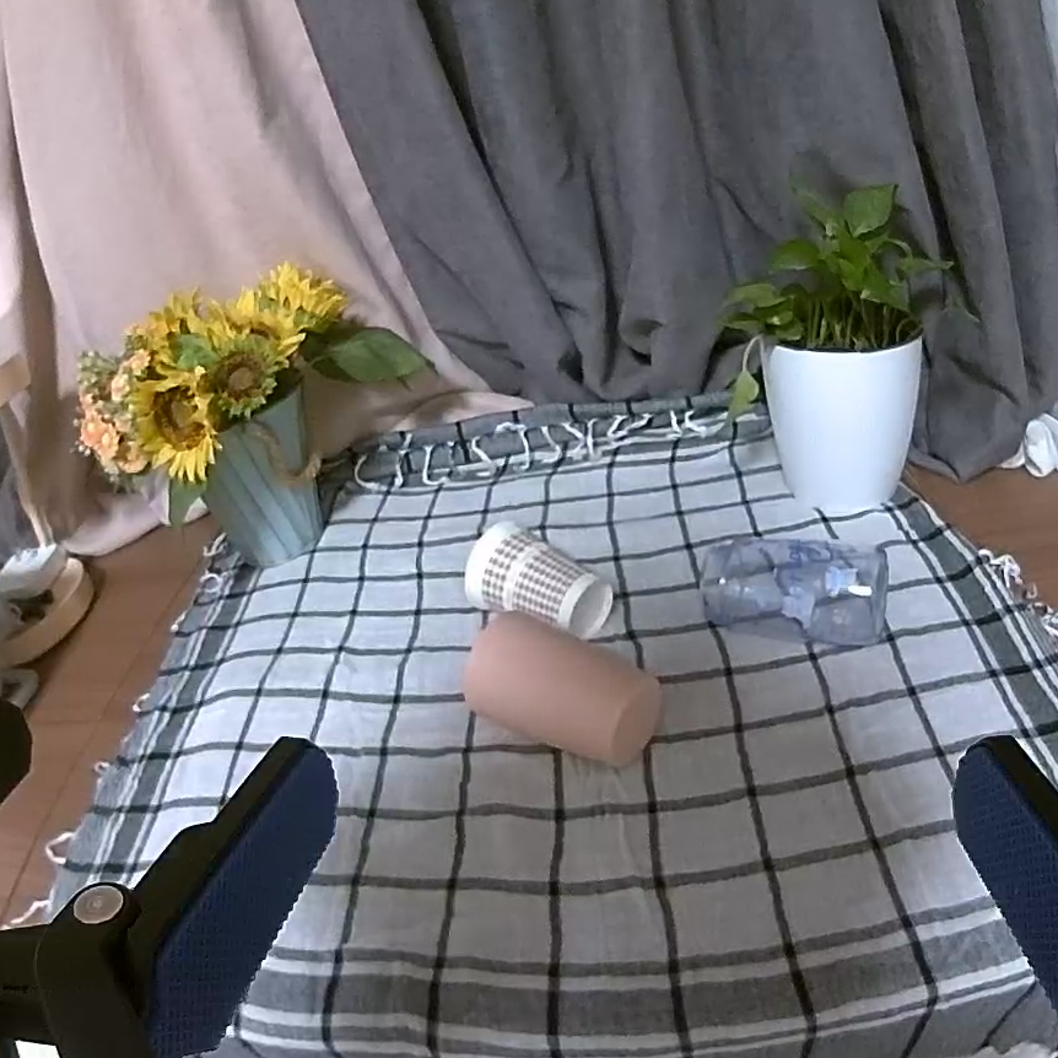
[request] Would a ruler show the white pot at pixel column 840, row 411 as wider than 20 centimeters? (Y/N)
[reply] N
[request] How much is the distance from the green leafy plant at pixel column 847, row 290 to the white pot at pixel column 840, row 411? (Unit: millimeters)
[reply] Close to 98 millimeters.
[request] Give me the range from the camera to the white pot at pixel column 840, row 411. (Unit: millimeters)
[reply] Around 586 millimeters.
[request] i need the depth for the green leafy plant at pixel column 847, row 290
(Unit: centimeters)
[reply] It's about 56.4 centimeters away.
